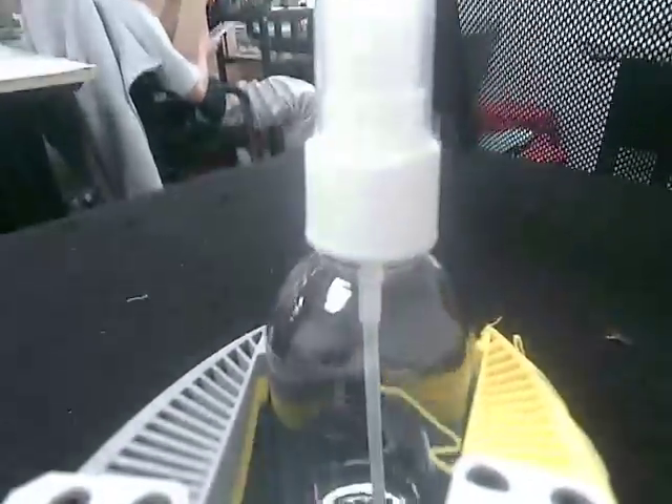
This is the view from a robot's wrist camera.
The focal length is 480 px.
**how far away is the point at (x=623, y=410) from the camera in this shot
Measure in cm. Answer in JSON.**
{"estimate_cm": 18}

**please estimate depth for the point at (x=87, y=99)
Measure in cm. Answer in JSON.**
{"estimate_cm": 114}

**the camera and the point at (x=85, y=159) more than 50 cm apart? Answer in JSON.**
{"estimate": true}

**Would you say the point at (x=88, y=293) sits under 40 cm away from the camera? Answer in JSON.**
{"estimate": true}

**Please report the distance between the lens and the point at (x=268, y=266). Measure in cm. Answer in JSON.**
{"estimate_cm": 28}

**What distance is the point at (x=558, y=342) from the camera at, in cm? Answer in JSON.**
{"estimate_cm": 22}

